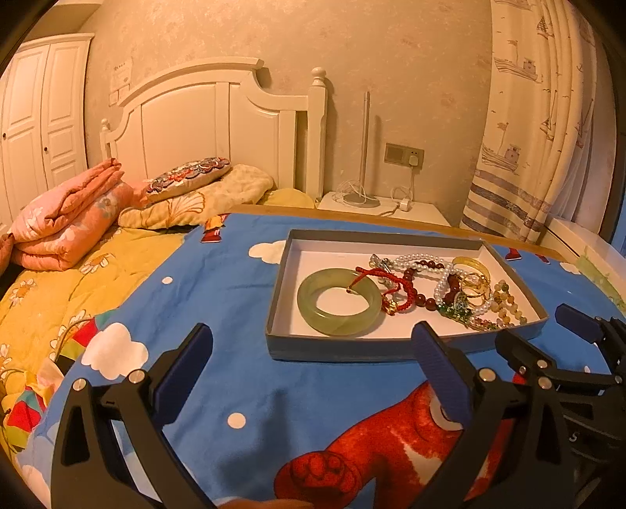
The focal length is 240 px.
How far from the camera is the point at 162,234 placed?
0.73m

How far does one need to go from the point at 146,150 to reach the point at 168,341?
1.43 metres

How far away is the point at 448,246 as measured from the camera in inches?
12.03

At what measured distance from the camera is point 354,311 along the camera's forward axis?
225 millimetres

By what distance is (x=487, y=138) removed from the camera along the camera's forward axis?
616mm

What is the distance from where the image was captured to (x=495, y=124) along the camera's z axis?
558 millimetres

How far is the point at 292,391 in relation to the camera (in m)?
0.15

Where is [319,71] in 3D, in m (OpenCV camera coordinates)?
(0.031, -0.754, 0.761)

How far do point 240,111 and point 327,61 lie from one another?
1.471 feet

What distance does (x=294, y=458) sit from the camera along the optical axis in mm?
111

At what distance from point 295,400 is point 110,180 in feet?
3.69

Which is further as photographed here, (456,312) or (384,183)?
(384,183)

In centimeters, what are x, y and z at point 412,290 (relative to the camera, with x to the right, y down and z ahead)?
(10.0, 3.3, 22.7)

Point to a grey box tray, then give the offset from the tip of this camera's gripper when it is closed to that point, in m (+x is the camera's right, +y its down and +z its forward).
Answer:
(352, 352), offset (0.030, 0.036, 0.038)

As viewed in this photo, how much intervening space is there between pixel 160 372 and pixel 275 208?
0.42m

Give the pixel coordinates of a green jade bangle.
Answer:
(339, 302)

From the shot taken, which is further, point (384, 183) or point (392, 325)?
point (384, 183)

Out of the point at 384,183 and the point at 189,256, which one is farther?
the point at 384,183

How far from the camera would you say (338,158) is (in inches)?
39.53
